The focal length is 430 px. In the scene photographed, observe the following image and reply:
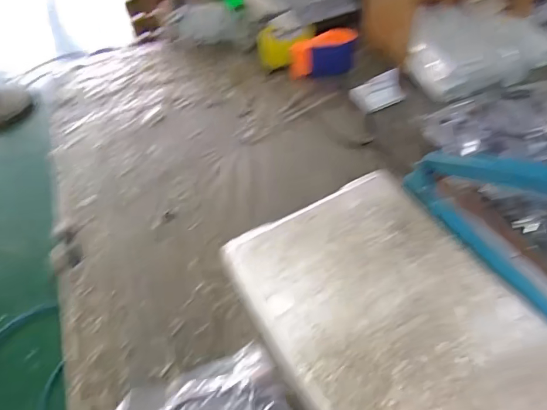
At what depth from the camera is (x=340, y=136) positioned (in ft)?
2.771

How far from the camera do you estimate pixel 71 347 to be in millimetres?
612

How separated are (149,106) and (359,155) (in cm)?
48.6

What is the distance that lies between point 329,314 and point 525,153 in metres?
0.429

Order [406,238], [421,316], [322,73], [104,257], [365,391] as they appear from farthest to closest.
[322,73] > [104,257] > [406,238] > [421,316] > [365,391]

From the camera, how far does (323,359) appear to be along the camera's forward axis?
19.20 inches

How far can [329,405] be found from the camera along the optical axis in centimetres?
46.2

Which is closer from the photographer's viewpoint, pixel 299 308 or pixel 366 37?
pixel 299 308

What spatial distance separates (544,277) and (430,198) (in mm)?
189

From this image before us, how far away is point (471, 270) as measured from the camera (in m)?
0.553

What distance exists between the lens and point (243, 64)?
1071mm

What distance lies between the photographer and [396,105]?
0.967 meters

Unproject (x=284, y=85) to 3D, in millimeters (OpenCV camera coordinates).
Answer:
(26, -272, 980)

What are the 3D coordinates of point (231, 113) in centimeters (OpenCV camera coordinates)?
(-8.9, -19.9, 93.8)

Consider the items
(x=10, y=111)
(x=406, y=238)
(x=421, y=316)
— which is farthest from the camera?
(x=10, y=111)

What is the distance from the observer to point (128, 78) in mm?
1075

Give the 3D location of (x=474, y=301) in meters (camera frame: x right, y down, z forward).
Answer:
(0.253, 0.122, 0.529)

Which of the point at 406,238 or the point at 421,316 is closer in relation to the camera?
the point at 421,316

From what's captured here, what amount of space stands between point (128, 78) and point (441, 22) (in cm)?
74.8

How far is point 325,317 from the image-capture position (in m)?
0.534

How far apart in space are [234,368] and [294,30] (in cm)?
78.5

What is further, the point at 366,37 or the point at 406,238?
the point at 366,37

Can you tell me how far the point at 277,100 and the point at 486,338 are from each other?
0.641 meters
